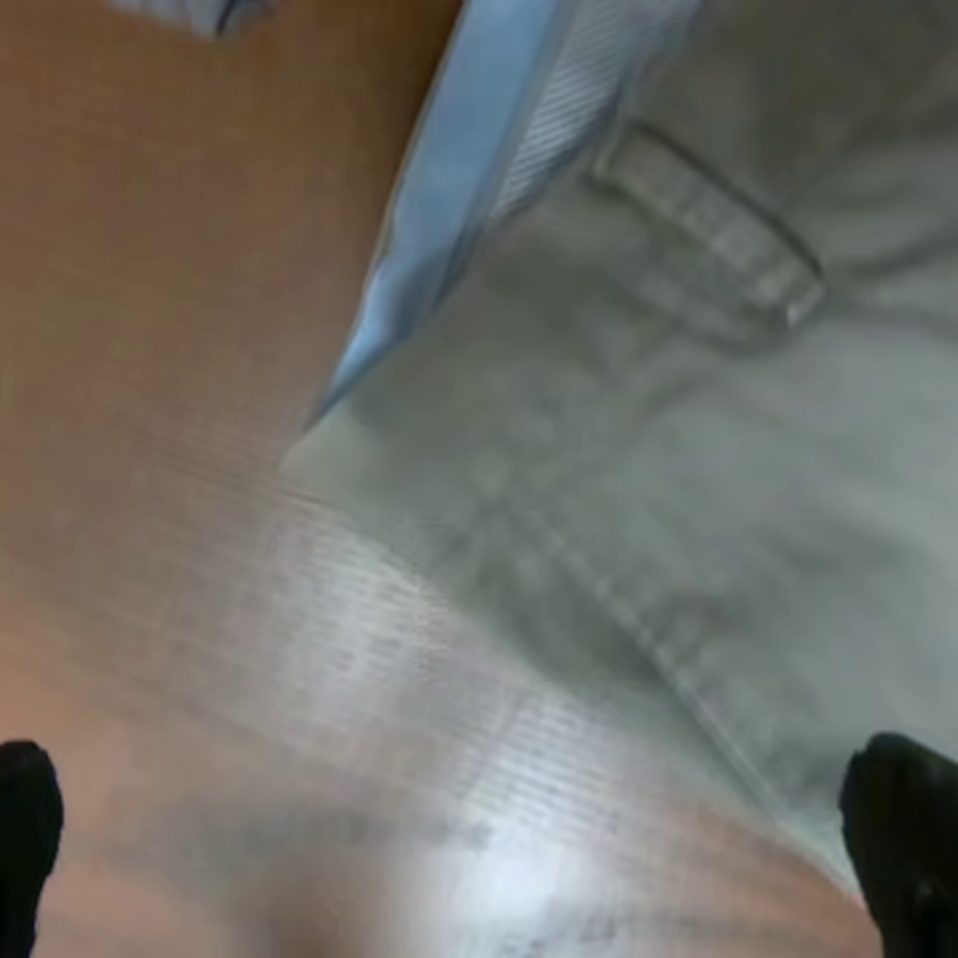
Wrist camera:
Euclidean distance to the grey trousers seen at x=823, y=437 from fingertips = 0.125 metres
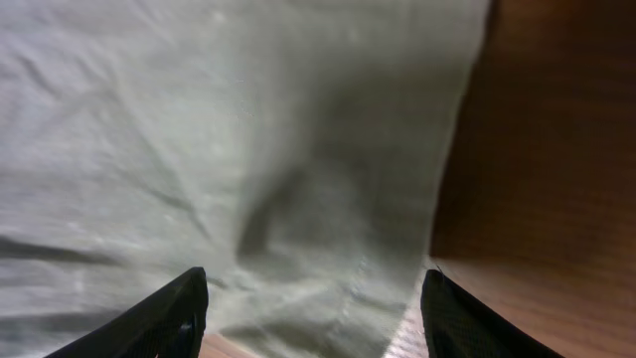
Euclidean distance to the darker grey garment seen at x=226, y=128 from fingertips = 0.067 metres
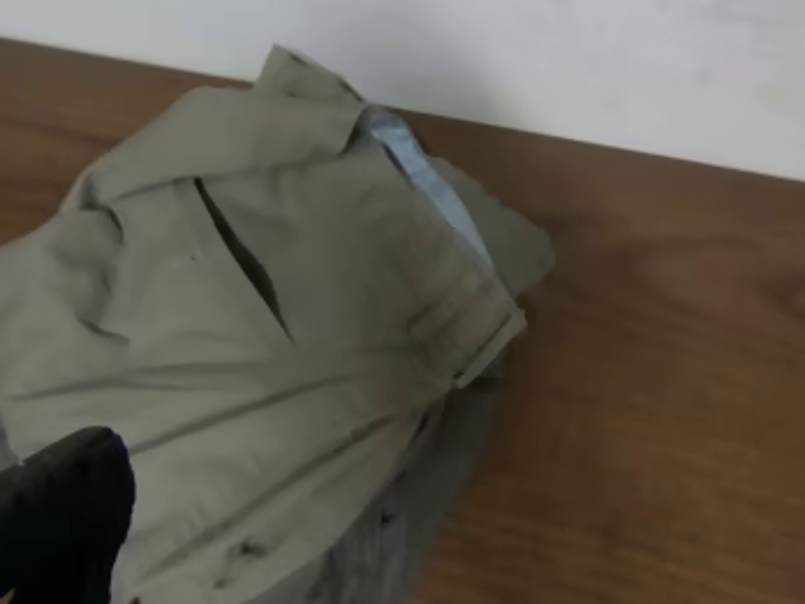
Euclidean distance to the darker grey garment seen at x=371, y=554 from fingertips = 0.322 metres
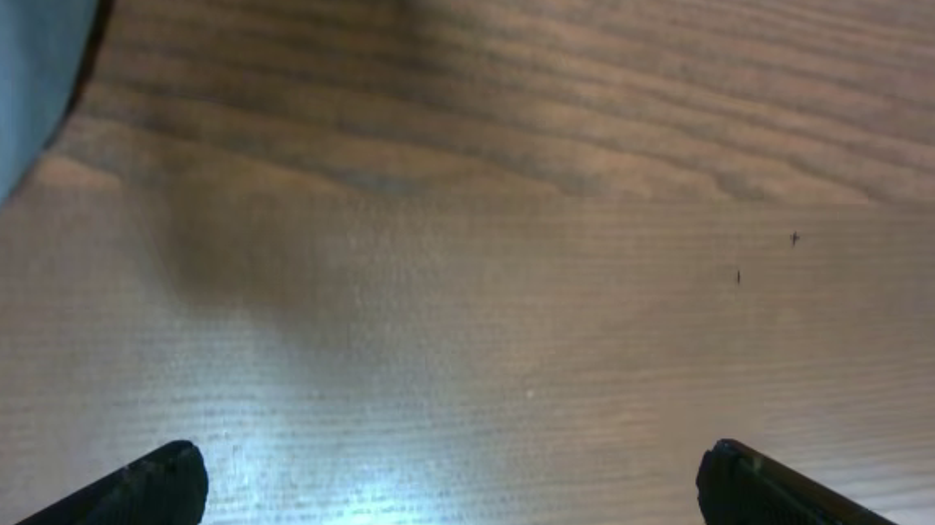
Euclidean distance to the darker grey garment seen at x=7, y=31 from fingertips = 0.161 metres
